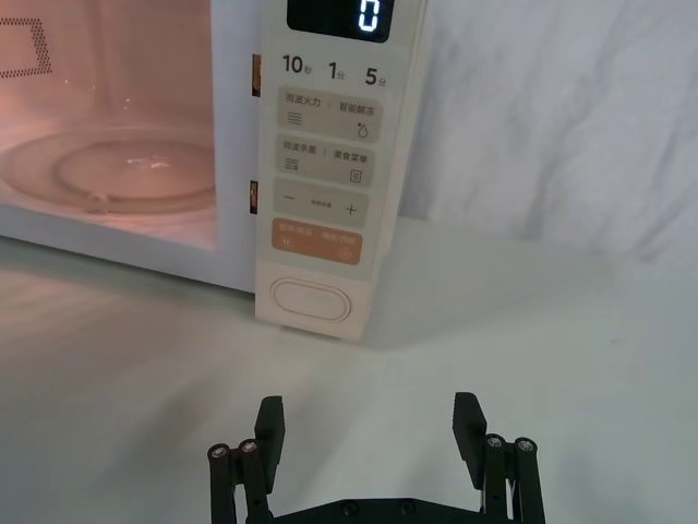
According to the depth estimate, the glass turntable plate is 16.3 in from the camera.
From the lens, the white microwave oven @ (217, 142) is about 10.2 in away.
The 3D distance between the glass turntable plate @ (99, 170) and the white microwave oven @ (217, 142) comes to 8.9 in.
